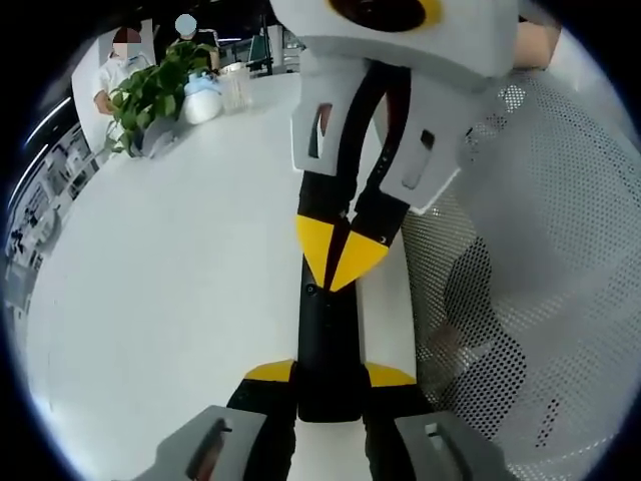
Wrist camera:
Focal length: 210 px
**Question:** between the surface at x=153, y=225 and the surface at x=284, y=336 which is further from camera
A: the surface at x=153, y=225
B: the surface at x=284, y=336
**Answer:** A

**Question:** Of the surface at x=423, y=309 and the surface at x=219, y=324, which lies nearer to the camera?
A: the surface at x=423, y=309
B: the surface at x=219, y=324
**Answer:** B

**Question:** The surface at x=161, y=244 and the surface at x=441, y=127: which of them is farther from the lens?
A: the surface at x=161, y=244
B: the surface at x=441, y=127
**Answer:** A

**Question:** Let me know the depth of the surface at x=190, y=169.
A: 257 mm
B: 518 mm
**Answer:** A

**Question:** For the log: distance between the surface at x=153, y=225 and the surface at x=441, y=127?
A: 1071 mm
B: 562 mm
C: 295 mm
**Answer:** C

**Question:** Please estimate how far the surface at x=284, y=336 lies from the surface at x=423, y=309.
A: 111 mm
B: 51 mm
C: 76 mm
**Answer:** A

